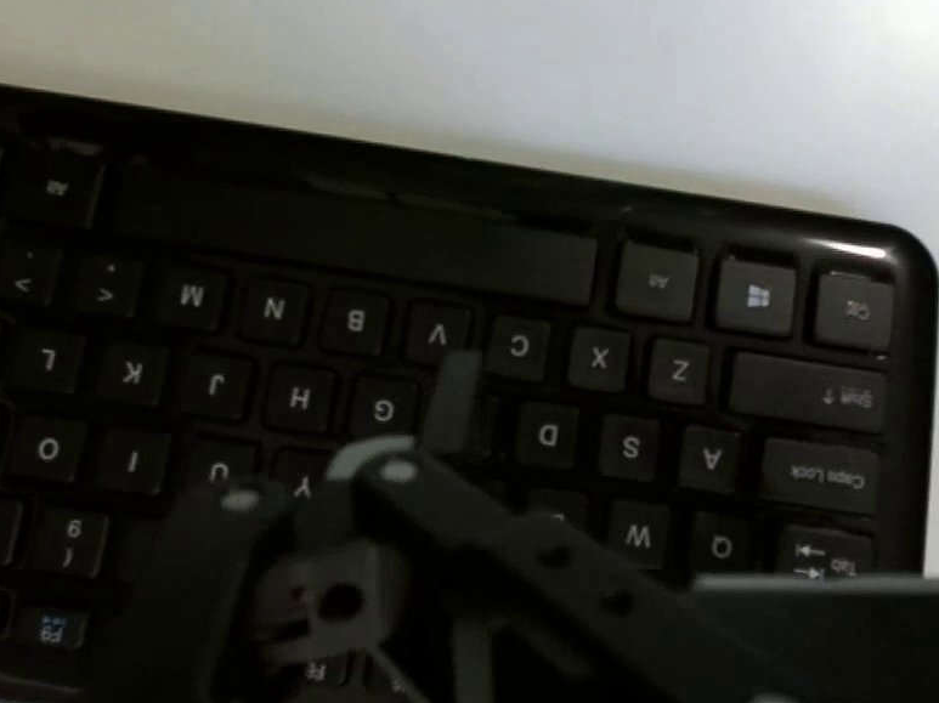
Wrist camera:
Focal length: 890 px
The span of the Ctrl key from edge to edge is 2cm.
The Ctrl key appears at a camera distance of 21cm.
